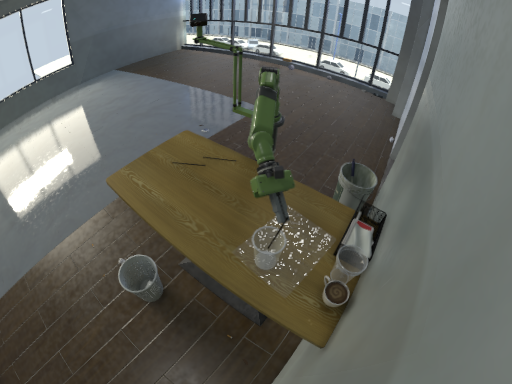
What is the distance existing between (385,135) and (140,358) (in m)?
3.796

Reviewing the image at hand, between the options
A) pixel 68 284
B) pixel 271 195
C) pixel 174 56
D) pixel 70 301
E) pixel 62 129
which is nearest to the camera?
pixel 271 195

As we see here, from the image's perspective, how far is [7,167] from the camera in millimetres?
2215

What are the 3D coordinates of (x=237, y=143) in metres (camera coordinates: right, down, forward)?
(-0.210, -0.551, 2.657)

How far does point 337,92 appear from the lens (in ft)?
13.835

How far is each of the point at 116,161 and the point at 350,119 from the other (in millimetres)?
3284

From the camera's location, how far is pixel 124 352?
106.5 centimetres

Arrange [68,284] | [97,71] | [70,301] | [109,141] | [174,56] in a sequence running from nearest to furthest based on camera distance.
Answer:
1. [70,301]
2. [68,284]
3. [109,141]
4. [97,71]
5. [174,56]

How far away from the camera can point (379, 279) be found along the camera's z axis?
509mm

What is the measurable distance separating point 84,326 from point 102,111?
137.18 inches

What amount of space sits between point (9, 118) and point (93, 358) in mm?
6166

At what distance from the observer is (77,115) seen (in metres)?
3.264

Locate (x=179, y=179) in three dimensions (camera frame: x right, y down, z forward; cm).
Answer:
(-36.1, -5.9, 108.1)

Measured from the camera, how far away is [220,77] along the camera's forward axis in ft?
14.483

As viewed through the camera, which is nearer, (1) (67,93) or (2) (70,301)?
(2) (70,301)

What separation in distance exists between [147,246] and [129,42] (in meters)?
6.626

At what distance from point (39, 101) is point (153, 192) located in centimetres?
618.3

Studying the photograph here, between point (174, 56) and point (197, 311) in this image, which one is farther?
point (174, 56)

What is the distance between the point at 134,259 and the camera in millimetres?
1297

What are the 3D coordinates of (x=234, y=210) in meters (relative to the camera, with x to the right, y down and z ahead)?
(-0.088, 0.076, 0.966)

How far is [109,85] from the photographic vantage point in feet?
14.168

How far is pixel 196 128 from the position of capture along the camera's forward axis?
2.873m

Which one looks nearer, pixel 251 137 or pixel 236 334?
pixel 251 137
